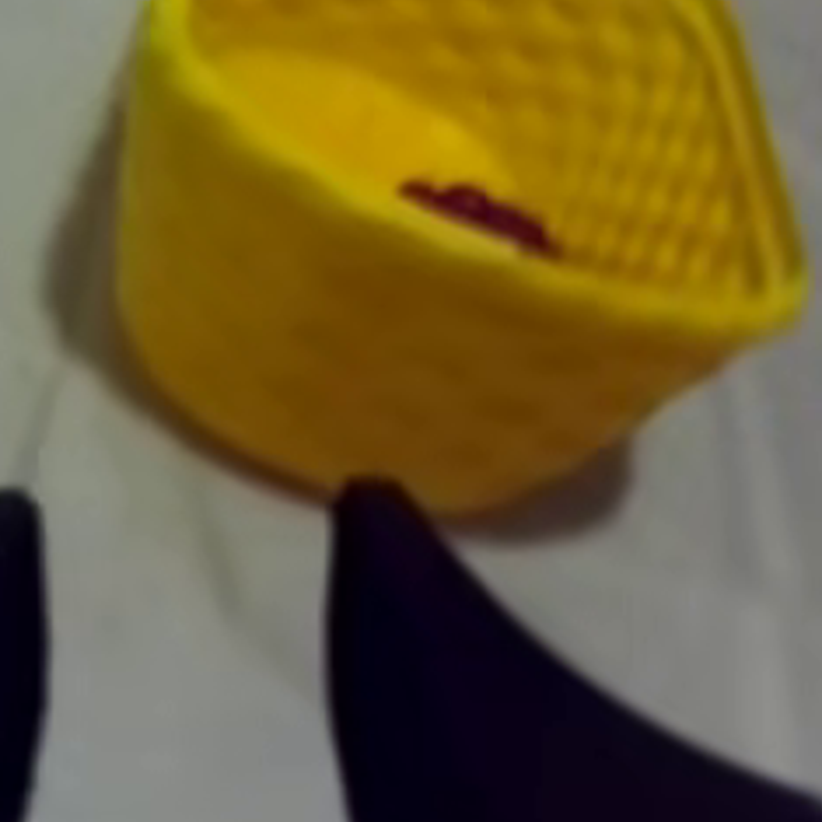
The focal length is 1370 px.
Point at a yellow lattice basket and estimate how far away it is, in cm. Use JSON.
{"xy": [421, 26], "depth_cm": 49.1}
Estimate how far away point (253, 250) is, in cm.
30.1
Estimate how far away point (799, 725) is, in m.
0.357
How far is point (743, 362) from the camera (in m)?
0.473
